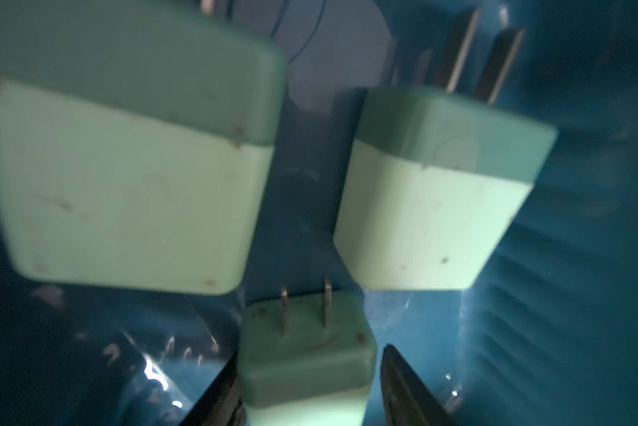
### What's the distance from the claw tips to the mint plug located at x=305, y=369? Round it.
I estimate 3 centimetres.

